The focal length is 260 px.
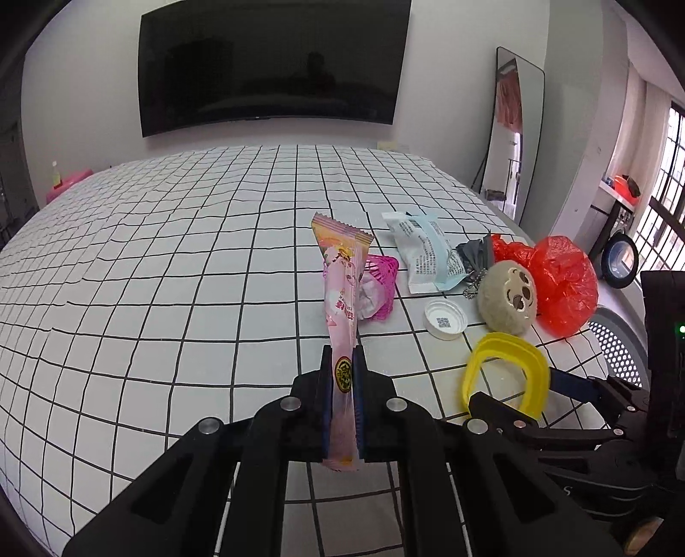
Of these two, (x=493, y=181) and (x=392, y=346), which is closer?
(x=392, y=346)

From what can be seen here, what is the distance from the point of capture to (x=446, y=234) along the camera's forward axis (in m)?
0.330

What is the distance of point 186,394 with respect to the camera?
0.474 feet

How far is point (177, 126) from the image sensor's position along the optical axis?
998 mm

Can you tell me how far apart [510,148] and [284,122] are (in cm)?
131.9

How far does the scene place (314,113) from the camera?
1.111 metres

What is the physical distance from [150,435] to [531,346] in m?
0.288

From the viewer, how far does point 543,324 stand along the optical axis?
225 millimetres

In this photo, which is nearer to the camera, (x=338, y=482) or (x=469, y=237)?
(x=338, y=482)

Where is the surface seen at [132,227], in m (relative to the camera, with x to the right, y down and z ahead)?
(-0.301, -0.084, 0.280)

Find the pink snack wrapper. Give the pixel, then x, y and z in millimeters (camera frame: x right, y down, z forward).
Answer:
[340,291], at (-1, 2, 121)

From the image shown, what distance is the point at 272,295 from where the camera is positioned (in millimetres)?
220

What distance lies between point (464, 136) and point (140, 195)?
1600 millimetres

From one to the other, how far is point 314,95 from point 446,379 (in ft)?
4.418

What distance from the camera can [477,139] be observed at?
4.150 ft

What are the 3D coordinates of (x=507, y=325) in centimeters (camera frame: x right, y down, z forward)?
(14.3, 3.4, 19.4)

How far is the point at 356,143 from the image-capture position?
1288 mm

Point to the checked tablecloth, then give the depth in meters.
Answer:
[171,256], 0.244 meters

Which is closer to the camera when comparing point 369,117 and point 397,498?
point 397,498
